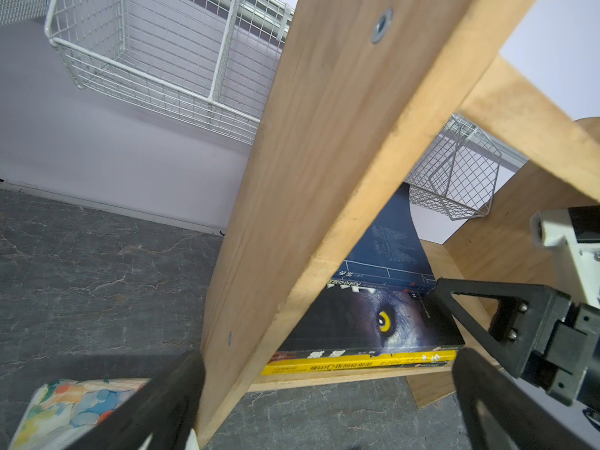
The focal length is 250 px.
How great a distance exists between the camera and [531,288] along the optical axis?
0.173 meters

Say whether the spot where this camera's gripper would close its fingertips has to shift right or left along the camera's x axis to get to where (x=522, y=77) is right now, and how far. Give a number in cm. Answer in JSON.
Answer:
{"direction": "right", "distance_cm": 4.9}

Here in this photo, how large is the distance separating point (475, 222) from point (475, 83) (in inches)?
16.84

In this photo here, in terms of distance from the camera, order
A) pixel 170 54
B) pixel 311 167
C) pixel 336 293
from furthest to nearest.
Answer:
1. pixel 170 54
2. pixel 336 293
3. pixel 311 167

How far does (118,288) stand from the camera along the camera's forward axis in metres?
0.411

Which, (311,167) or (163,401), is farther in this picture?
(311,167)

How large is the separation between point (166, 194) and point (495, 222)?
58.1 centimetres

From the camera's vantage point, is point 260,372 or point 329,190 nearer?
point 329,190

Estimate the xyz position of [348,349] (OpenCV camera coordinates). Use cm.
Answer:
(3.8, 9.0, 19.3)

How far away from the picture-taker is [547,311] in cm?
16.3

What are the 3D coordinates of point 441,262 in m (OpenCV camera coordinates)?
(0.241, 0.060, 0.410)

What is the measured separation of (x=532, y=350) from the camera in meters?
0.165

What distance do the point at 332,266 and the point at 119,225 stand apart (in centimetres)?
50.1

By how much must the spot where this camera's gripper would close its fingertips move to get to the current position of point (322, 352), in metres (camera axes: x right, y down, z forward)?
(0.009, 0.038, 0.092)

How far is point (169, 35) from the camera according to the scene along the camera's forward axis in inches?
13.84

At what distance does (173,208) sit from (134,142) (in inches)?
5.19

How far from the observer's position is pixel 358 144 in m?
0.081

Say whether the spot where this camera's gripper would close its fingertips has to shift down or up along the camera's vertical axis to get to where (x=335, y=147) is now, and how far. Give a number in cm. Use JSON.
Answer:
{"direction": "up", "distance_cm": 7.8}

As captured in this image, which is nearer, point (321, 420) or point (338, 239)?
point (338, 239)

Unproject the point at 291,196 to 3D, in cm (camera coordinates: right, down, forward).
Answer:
(-0.3, -1.4, 13.3)

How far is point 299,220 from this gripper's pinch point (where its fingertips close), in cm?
5.7

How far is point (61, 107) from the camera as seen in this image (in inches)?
15.98

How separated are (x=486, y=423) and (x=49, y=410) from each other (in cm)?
35.7

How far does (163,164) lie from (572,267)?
56.2 cm

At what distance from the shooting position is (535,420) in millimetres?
56

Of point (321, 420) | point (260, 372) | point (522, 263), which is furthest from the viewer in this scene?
point (321, 420)

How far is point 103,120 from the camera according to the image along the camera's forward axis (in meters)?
0.421
